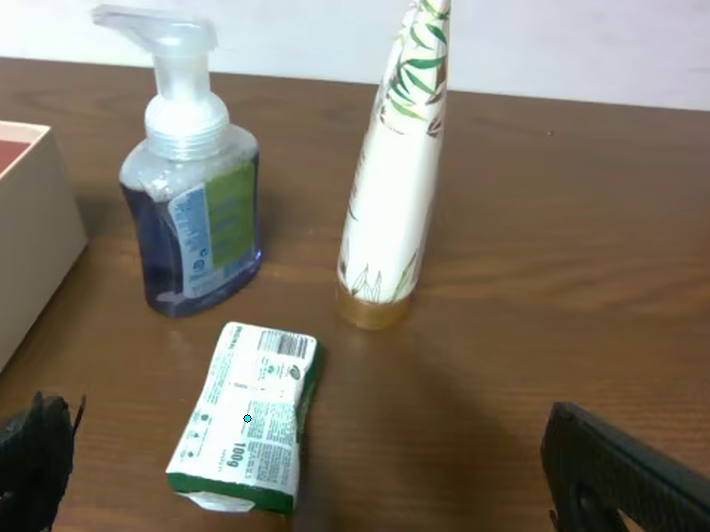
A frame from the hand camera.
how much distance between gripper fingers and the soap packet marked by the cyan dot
around 0.130 meters

